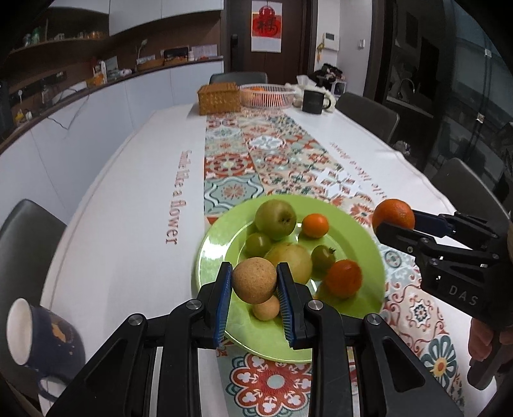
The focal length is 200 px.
1. In the photo, does the green plate at (223, 243) lie right or left of the round orange at (342, 280)?
left
2. Which side is the small round tan fruit at (253, 278) on compared to the round orange at (342, 280) in the image, right or left?
left
3. In this wrist-camera image, is the round orange at (342, 280) farther from the camera than the wicker box at (221, 97) or closer to it?
closer
4. Using the small round tan fruit at (253, 278) as the baseline, is the wicker box at (221, 97) closer to the camera or farther from it?
farther
